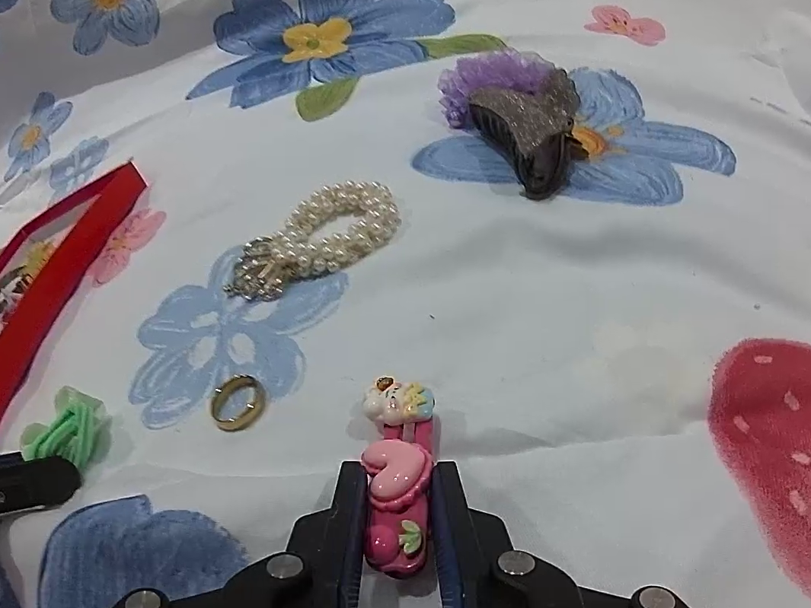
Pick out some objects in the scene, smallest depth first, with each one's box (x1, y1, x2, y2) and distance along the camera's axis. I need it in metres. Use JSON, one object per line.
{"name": "gold ring", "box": [210, 375, 266, 431], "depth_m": 0.169}
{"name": "pearl bracelet", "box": [224, 182, 401, 301], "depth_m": 0.219}

